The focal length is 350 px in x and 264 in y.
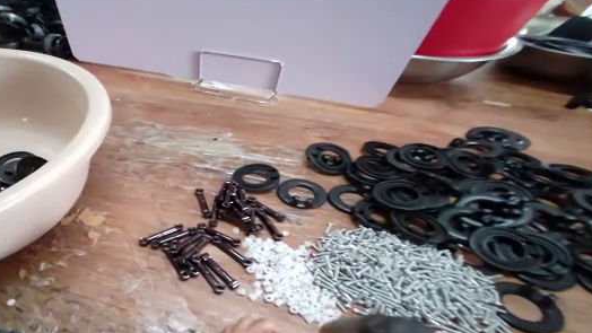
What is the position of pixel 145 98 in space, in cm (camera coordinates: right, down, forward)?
(-25.8, -16.1, 57.5)

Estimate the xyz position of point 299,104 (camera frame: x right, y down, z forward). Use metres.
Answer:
(-0.003, -0.138, 0.641)

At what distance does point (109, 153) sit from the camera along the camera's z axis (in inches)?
17.24

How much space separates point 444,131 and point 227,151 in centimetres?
34.7

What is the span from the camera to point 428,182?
492 millimetres

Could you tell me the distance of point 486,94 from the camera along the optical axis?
2.640ft

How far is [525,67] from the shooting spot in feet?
2.97

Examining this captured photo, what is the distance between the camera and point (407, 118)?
67.1 cm

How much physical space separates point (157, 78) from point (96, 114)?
0.40 metres

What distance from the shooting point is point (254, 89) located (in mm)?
665

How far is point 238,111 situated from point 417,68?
0.32 meters

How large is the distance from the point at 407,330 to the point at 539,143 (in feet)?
1.96

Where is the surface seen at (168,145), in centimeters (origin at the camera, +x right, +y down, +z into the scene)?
(-18.0, -4.2, 47.9)

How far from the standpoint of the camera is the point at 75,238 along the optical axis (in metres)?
0.32

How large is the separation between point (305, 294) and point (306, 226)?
103mm

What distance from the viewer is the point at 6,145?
0.38m

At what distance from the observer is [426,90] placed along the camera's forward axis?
0.76m

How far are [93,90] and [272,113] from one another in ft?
1.07
